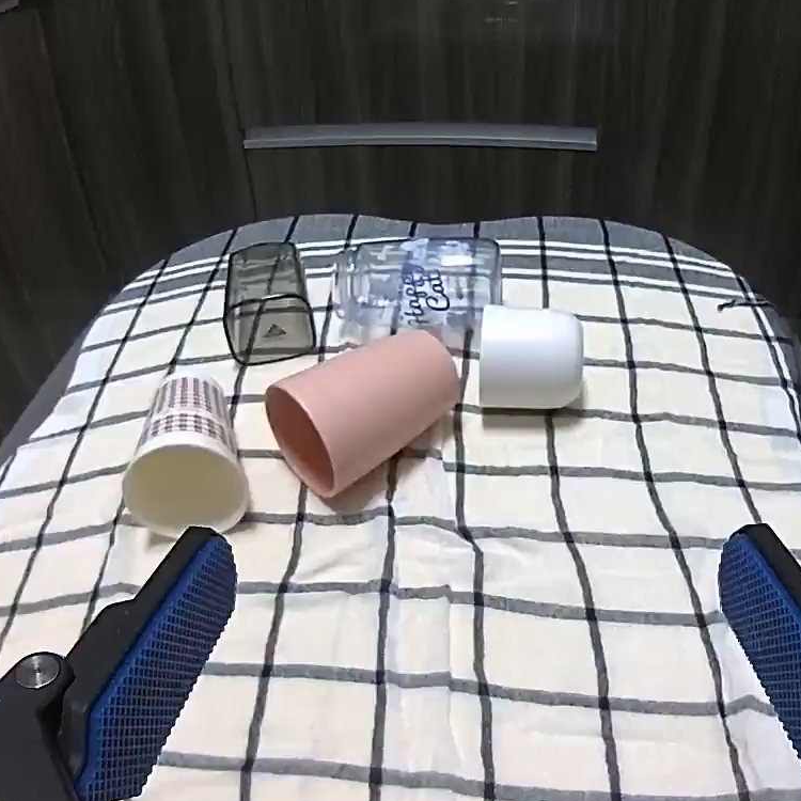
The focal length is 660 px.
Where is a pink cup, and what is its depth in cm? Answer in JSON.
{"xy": [350, 411], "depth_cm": 36.0}
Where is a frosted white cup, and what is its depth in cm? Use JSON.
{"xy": [185, 474], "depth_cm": 33.6}
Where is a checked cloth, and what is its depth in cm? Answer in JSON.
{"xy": [481, 749], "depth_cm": 26.6}
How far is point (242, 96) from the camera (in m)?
0.992
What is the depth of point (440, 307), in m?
0.473
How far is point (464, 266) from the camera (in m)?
0.468
